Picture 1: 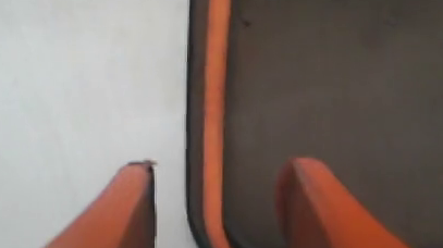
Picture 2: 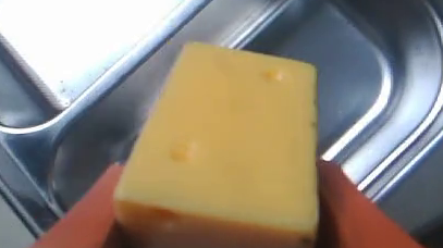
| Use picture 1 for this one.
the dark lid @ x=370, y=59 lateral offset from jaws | right by 50 mm |
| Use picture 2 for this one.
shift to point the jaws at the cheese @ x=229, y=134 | right by 1 mm, then up by 24 mm |
